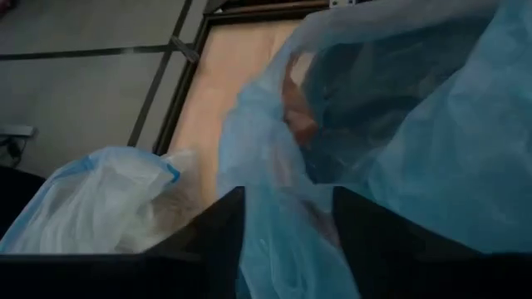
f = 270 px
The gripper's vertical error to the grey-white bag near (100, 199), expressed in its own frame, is 131 mm down.
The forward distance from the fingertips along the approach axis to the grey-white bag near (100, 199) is 223 mm.
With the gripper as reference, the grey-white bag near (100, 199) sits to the left.
